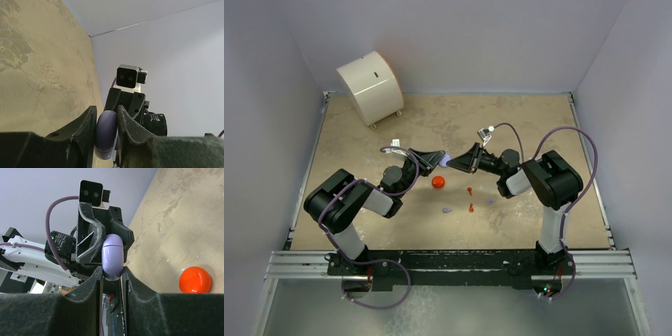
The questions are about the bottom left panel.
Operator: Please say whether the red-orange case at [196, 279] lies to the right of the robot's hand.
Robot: Yes
